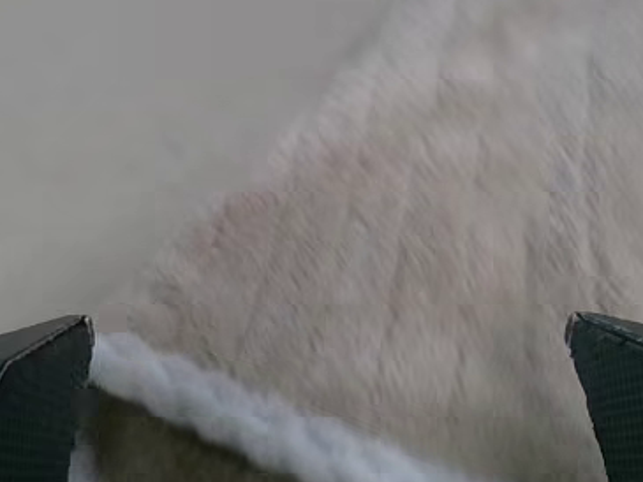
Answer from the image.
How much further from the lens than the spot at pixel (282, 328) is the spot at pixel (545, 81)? Around 0.041 metres, I think.
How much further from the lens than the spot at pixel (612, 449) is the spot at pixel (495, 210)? Around 0.051 metres, I think.
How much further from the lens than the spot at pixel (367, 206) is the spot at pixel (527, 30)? Around 0.037 metres, I think.
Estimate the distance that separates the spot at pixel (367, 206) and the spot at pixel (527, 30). Roughly 0.073 metres in a straight line.
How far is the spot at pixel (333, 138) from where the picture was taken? Around 0.163 metres.
